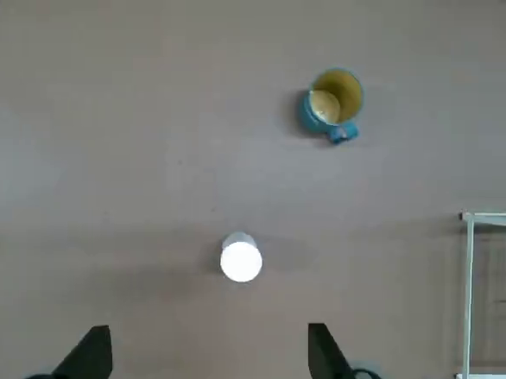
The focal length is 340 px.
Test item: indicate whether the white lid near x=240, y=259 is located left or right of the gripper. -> right
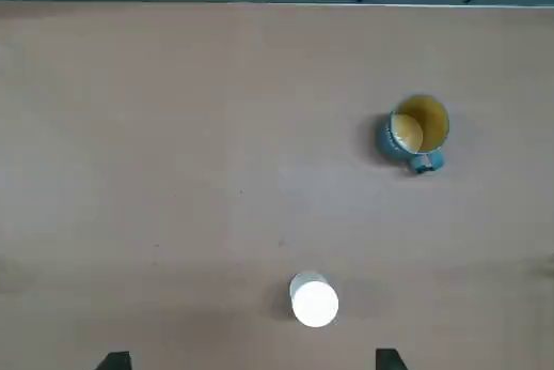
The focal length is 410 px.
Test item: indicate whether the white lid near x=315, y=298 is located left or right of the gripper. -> right
